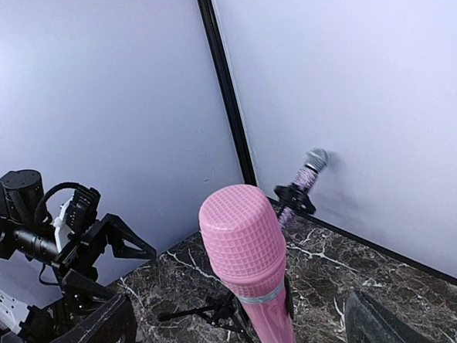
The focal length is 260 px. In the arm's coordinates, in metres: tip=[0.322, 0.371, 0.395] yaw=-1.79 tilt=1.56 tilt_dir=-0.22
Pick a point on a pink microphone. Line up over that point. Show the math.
Pink microphone: at (241, 229)
Going straight down, the gripper lands: below the image
Gap right in the image ~ 0.002 m
Gap up in the image ~ 0.037 m
Image right, in the arm's axes = (cos(yaw), sin(yaw)) = (cos(-1.79), sin(-1.79)) = (-0.217, -0.976)
Image up, in the arm's axes = (-sin(yaw), cos(yaw)) = (0.976, -0.217)
Move = gap right * image right + gap up * image up = 0.002 * (-0.217, -0.976) + 0.037 * (0.976, -0.217) = (0.036, -0.010) m
New position = tip + move = (0.322, 0.371) + (0.036, -0.010) = (0.358, 0.361) m
Length of the move = sqrt(0.036**2 + (-0.010)**2) = 0.037 m
Lined up before the move (within 0.02 m)? 0.037 >= 0.02, so no
